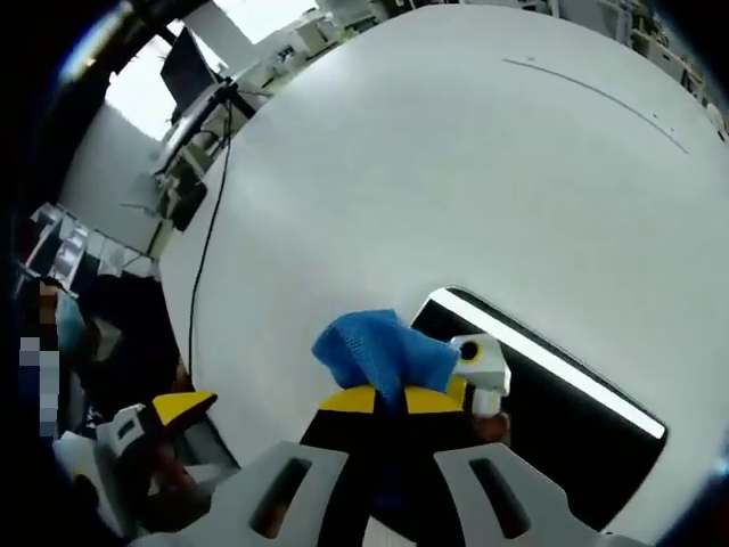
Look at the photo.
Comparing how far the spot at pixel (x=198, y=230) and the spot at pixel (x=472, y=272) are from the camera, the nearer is the spot at pixel (x=472, y=272).
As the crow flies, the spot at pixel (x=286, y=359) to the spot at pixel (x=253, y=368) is 42 mm.
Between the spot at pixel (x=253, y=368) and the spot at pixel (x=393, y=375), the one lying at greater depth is the spot at pixel (x=253, y=368).
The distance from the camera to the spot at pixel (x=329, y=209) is 195 mm.
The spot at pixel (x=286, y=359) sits 166 mm from the camera.
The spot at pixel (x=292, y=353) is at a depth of 166 mm.
